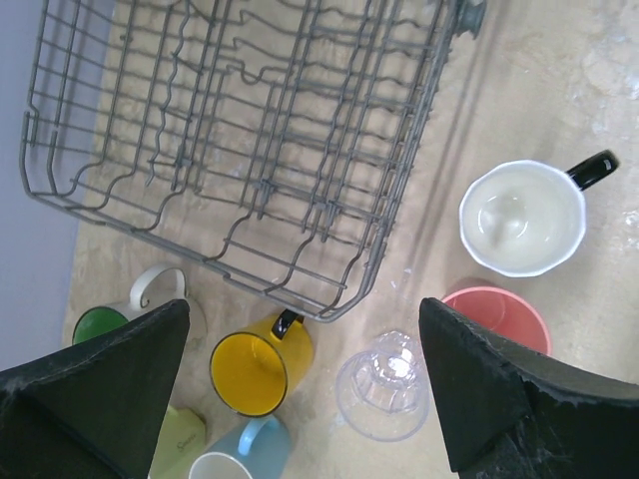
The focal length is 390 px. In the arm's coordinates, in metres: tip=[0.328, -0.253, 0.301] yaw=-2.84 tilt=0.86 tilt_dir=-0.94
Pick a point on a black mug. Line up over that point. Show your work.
Black mug: pixel (522, 218)
Where the gripper would land: (409, 259)
Offset right in the image ≈ 0.108 m
Offset up in the image ≈ 0.042 m
Image right, in the arm's axes = (cos(yaw), sin(yaw)) = (cos(-2.84), sin(-2.84)) = (-0.955, -0.297)
Image up, in the arm's axes = (-sin(yaw), cos(yaw)) = (0.297, -0.955)
Move = offset right × image right + offset up × image up = 0.108 × (-0.955, -0.297) + 0.042 × (0.297, -0.955) = (-0.091, -0.072) m
Target = tip + move = (0.328, -0.253) + (-0.091, -0.072) = (0.237, -0.325) m
Length of the move = √((-0.091)² + (-0.072)²) = 0.116 m
Lined up before moving (within 0.02 m)? 0.116 ≥ 0.02, so no
